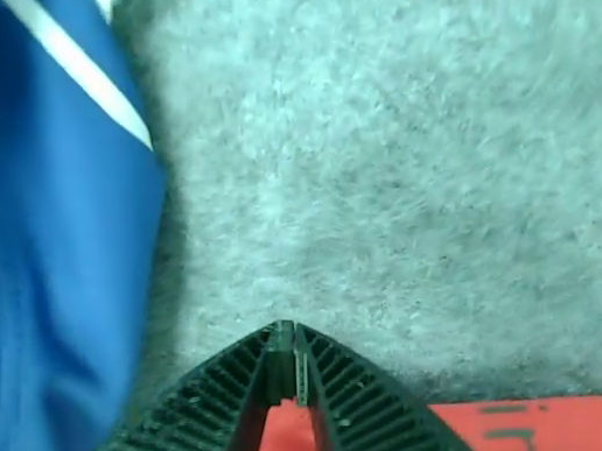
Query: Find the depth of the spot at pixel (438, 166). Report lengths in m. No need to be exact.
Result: Around 0.12 m.
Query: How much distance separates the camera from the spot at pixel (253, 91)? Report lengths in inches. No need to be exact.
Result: 5 in, roughly.
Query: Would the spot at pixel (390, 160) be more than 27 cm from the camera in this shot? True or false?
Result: False.
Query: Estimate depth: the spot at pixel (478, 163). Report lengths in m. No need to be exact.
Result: Maybe 0.12 m.
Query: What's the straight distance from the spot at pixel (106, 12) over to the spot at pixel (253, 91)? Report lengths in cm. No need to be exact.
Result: Roughly 3 cm in a straight line.
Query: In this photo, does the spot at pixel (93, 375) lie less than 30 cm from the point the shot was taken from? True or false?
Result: True.
